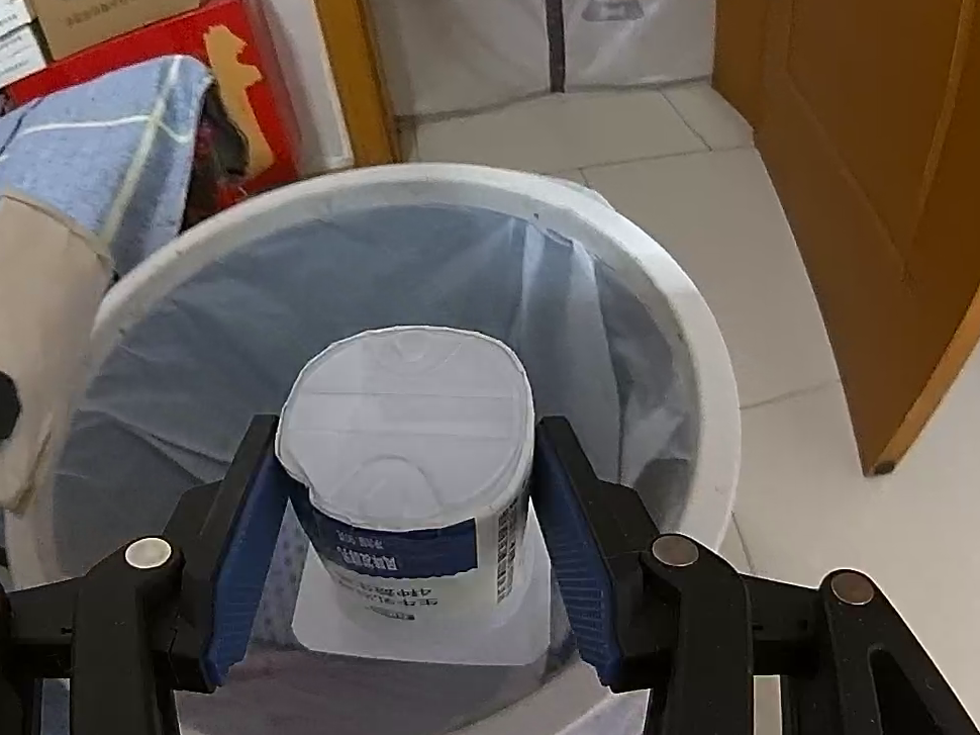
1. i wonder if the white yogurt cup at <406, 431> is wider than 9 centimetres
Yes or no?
no
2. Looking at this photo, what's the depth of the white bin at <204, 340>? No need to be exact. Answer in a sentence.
The distance between the camera and the white bin at <204, 340> comes out to 27 centimetres.
